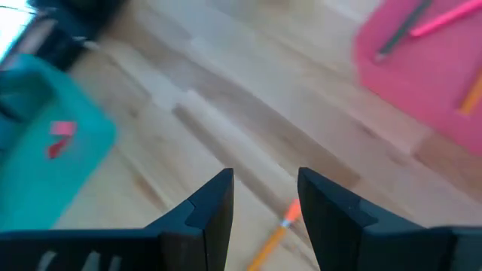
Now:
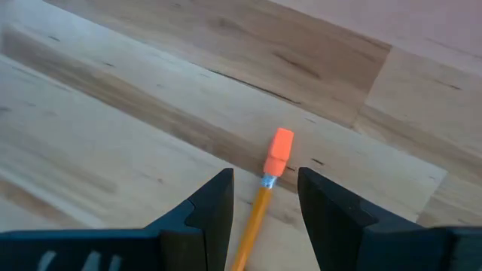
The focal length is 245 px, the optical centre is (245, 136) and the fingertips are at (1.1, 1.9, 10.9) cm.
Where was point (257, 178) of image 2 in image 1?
[279, 221]
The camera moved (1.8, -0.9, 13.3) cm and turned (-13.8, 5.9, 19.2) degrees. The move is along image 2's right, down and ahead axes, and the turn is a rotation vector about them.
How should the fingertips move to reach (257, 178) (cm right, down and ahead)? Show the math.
Match in image 1: (279, 221)
Lens distortion: small
Corrected for the turn = (279, 221) rotated by (13.8, -5.9, -19.2) degrees = (268, 149)
Shift in y = 149 - 178 = -29 px
Pixels from centre = 149 - 136 = 13 px
Depth = (focal length * move down - pixels from centre * move ahead) / shift = (245 * (-0.9) - 13 * 13.3) / (-29) = (-220.5 - 172.9) / (-29) = -393.4 / (-29) = 13.6 cm
Right of the camera = (x - centre x) * depth / focal length = (257 - 245) * 13.6 / 245 = 0.7 cm
Down from the camera = (y - centre y) * depth / focal length = (178 - 136) * 13.6 / 245 = 2.3 cm
From the fingertips = (right, down, depth) - fingertips = (0.7, 2.3, 13.6) - (1.1, 1.9, 10.9) = (-0.4, 0.4, 2.7) cm
Between the fingers? no
